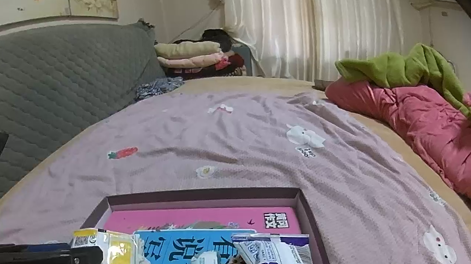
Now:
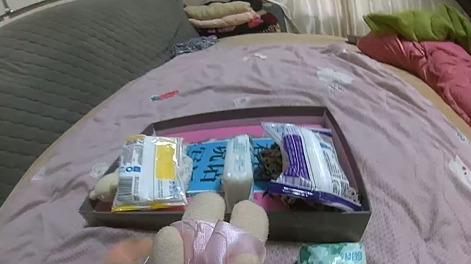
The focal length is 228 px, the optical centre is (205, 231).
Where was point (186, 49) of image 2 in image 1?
[150, 91]
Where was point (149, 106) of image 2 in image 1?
[106, 165]
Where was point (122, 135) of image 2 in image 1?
[75, 202]
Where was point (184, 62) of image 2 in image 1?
[147, 109]
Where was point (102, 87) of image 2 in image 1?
[61, 131]
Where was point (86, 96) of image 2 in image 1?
[44, 139]
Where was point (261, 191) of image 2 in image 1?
out of view
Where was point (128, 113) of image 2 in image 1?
[83, 171]
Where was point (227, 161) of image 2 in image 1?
out of view
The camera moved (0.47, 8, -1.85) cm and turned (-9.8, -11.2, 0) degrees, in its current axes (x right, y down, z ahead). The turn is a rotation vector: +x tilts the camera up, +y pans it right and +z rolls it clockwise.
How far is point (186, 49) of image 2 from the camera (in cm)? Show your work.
Same point in image 1: (150, 91)
Lens distortion: too large to triangulate
Depth by eye ≈ 101.7 cm
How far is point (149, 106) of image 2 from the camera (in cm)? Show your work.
Same point in image 1: (106, 165)
Lens distortion: too large to triangulate
Depth by eye ≈ 48.8 cm
